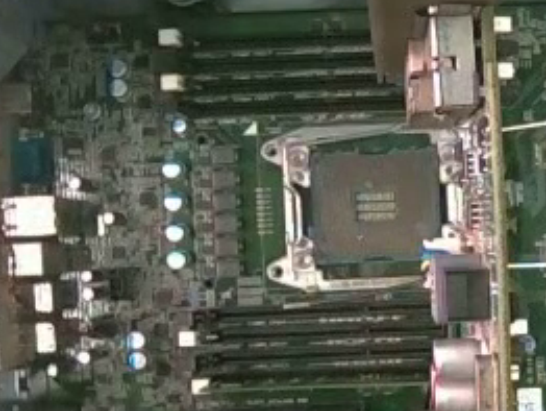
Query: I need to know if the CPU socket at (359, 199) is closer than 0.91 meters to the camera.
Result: Yes.
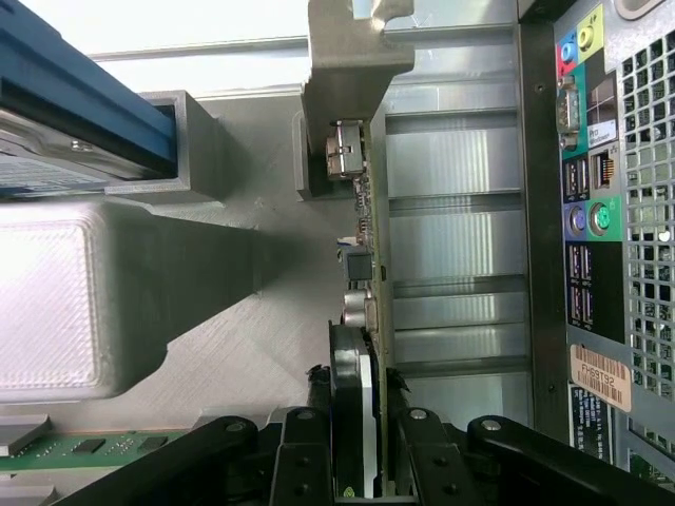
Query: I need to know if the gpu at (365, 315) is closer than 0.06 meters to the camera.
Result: No.
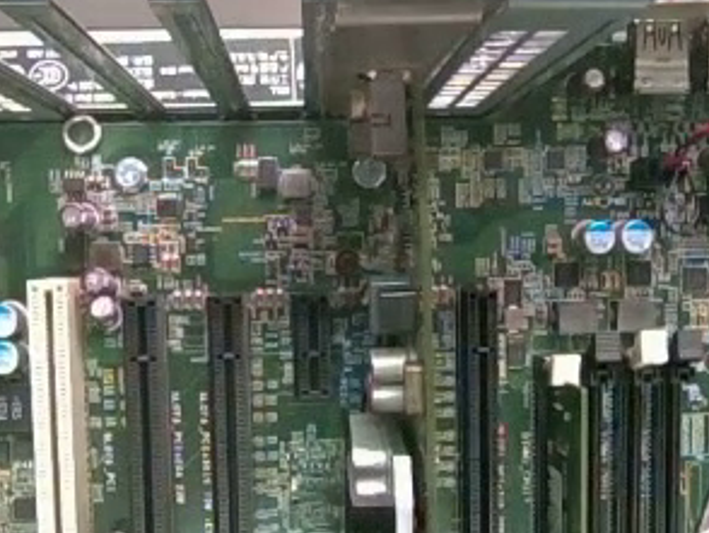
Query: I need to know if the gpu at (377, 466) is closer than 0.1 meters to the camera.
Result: No.
